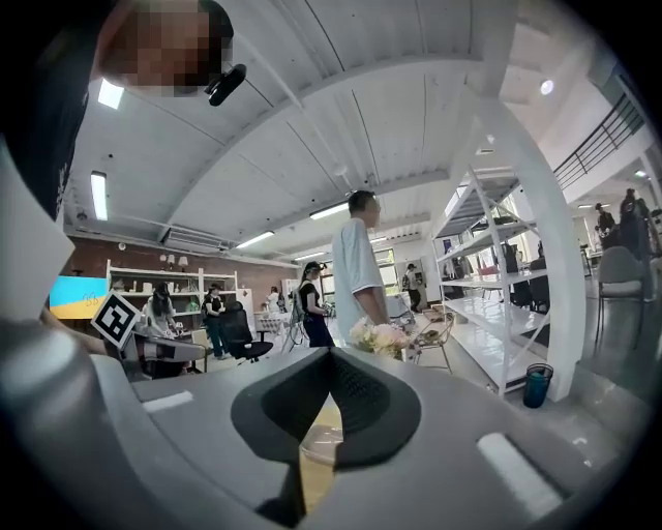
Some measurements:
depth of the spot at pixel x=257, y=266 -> about 4998 mm
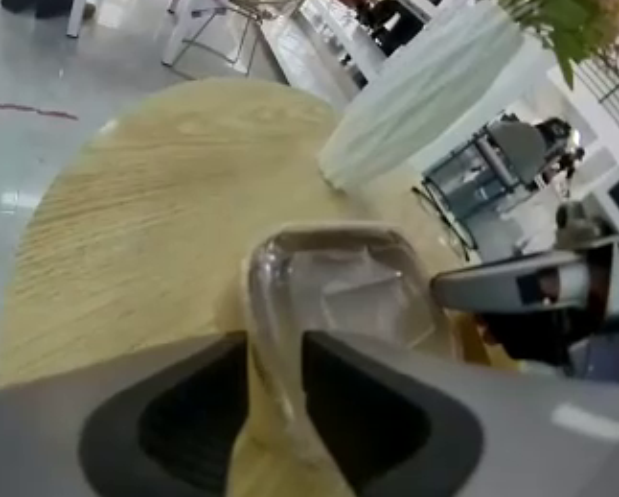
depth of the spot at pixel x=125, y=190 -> about 148 mm
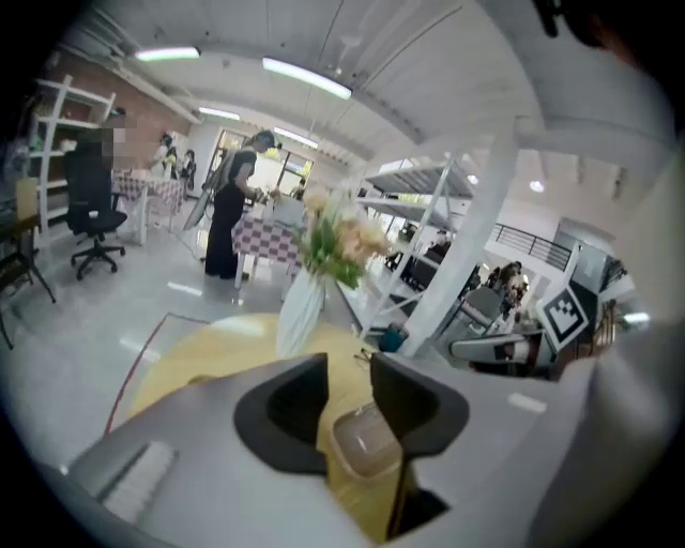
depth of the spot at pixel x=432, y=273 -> about 1823 mm
